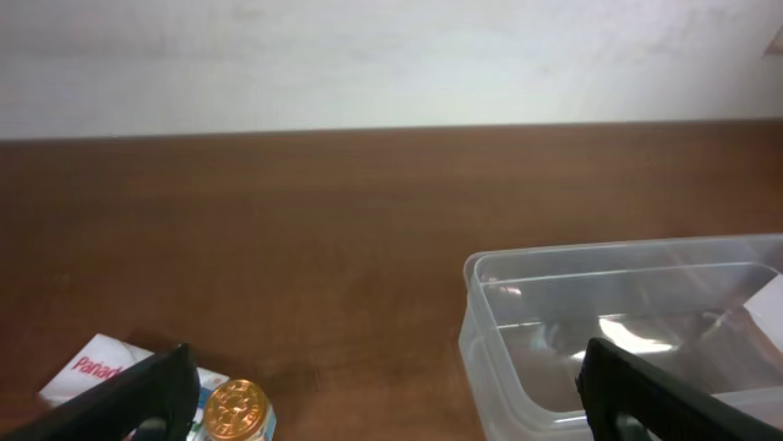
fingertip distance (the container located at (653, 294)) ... 382 mm.
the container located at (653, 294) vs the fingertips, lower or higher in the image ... Higher.
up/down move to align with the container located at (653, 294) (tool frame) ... 158 mm down.
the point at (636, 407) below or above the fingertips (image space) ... Below.
